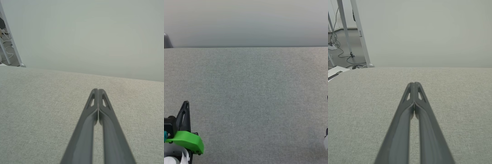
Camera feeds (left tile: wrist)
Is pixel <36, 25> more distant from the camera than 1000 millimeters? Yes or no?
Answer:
No.
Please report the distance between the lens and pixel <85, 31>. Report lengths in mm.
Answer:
530
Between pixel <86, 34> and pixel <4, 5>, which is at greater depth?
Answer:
pixel <4, 5>
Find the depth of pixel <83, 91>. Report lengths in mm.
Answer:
331
